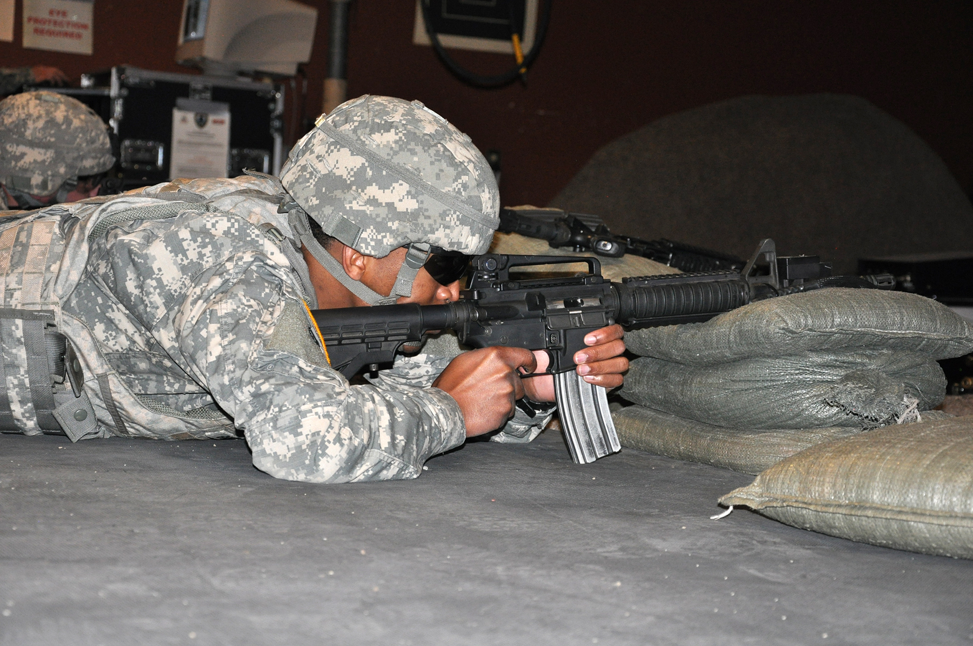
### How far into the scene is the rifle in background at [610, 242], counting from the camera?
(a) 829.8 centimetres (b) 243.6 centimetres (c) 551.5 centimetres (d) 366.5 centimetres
(b) 243.6 centimetres

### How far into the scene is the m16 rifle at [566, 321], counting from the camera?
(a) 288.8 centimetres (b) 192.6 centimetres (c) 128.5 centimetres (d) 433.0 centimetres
(b) 192.6 centimetres

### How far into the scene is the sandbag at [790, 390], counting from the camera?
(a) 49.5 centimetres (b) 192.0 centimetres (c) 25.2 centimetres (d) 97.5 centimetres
(b) 192.0 centimetres

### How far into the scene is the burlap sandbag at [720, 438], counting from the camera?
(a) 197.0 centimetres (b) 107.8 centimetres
(a) 197.0 centimetres

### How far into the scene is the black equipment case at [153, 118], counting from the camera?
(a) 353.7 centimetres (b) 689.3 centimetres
(a) 353.7 centimetres

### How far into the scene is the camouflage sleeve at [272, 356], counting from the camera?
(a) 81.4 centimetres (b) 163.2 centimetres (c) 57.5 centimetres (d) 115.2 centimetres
(b) 163.2 centimetres

